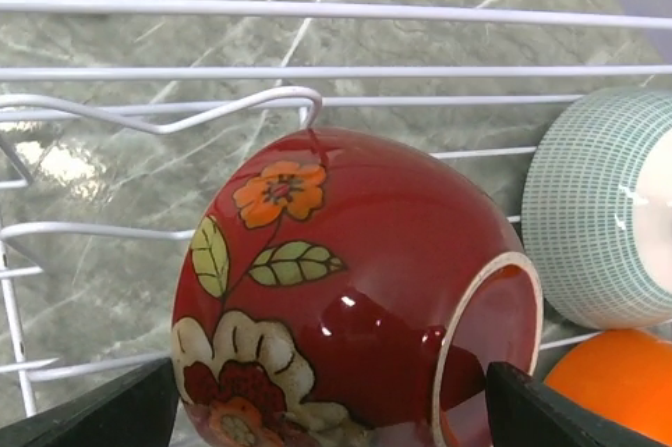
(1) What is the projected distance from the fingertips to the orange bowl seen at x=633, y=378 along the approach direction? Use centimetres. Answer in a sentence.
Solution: For the fingertips to be even with the orange bowl seen at x=633, y=378, the arm must advance 4.6 cm.
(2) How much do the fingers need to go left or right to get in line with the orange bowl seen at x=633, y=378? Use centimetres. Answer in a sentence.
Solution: I need to move sideways to line up with the orange bowl seen at x=633, y=378, and the move is 12.8 cm right.
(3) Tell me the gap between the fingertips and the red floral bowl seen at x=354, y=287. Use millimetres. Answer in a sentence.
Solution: The red floral bowl seen at x=354, y=287 lies roughly 36 mm from the fingertips.
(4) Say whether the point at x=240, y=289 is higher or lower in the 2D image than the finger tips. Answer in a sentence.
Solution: The point at x=240, y=289 is higher in the 2D image.
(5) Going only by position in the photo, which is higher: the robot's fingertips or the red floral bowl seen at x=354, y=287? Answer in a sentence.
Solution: In the photo, the red floral bowl seen at x=354, y=287 appears higher than the robot's fingertips.
